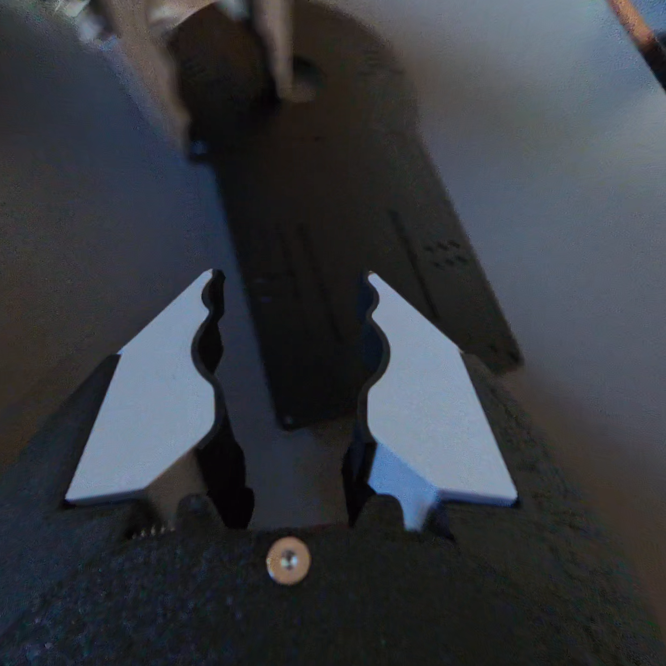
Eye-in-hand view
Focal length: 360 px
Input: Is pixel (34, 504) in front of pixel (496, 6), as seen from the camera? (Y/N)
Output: Y
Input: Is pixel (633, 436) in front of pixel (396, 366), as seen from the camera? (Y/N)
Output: N
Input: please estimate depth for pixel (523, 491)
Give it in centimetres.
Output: 6.8 cm
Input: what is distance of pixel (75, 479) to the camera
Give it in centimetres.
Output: 6.1 cm
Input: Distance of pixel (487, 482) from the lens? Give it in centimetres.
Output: 6.8 cm
